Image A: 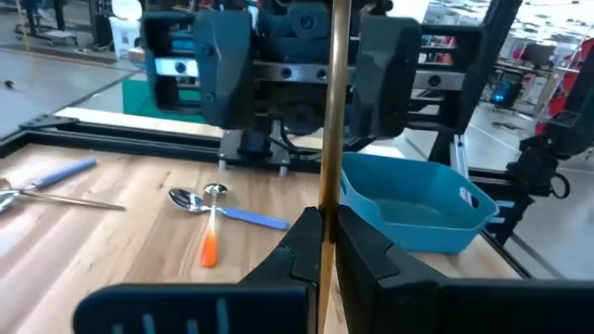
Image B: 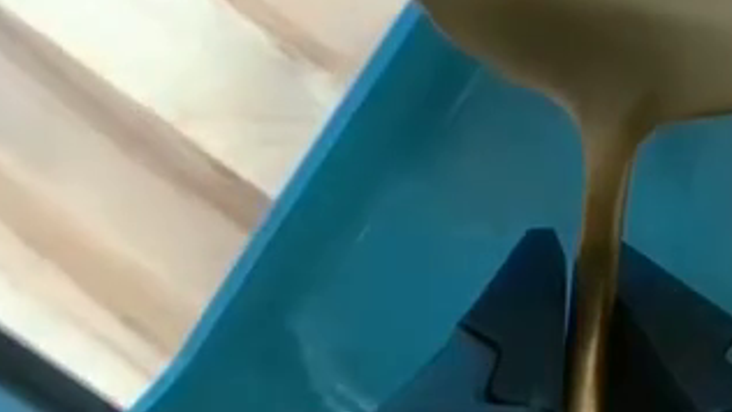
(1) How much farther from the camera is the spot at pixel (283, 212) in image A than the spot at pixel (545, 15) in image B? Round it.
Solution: 35 centimetres
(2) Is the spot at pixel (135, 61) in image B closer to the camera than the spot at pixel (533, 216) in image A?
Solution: yes
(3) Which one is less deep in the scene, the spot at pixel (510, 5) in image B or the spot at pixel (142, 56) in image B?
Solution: the spot at pixel (510, 5) in image B
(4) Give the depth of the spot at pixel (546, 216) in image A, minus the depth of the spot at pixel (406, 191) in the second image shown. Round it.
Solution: 238 centimetres
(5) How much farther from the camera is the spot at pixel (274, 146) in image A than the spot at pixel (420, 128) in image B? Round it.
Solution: 40 centimetres
